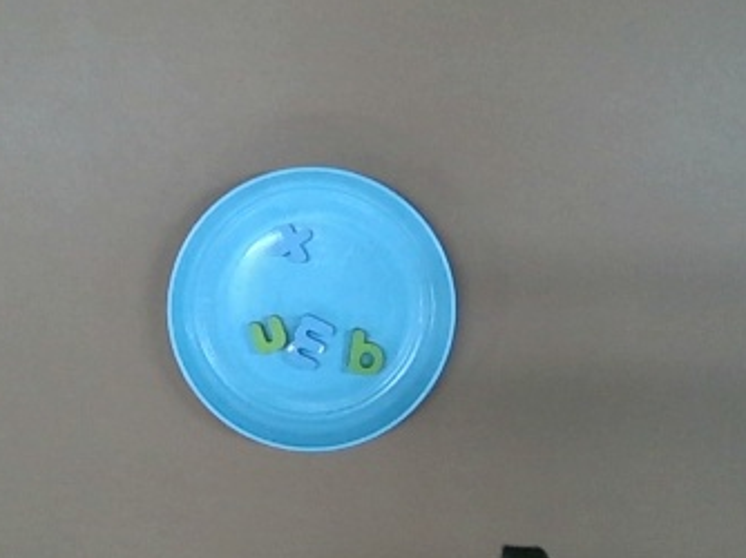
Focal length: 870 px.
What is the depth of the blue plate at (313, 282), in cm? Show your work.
Physical size ~ 19.9 cm
Edge pixels: (168, 309), (454, 309)
Size in pixels = 454 - 168 = 286 px
Depth = focal length * physical size / size in pixels = 870 * 19.9 / 286 = 60.5 cm
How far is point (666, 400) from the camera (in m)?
0.632
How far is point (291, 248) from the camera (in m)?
0.617
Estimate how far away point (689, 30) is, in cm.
60.7
